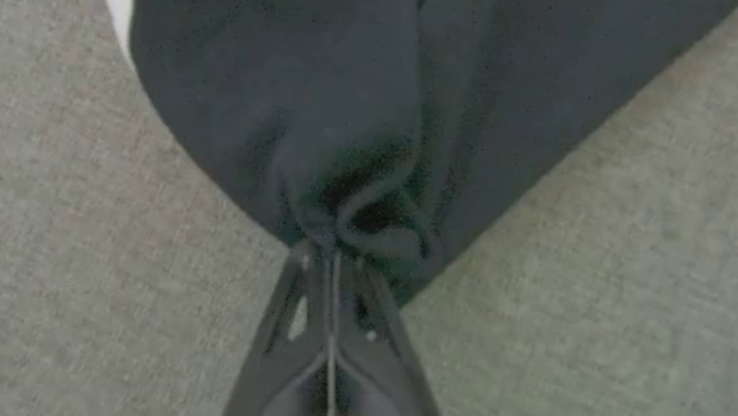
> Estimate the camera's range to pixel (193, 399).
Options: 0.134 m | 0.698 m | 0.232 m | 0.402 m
0.134 m
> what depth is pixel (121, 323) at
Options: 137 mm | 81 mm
137 mm
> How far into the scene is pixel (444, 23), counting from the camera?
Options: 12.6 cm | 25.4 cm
12.6 cm
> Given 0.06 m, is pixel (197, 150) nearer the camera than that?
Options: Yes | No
No
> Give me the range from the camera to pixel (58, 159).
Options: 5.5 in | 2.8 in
5.5 in
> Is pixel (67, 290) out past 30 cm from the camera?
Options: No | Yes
No
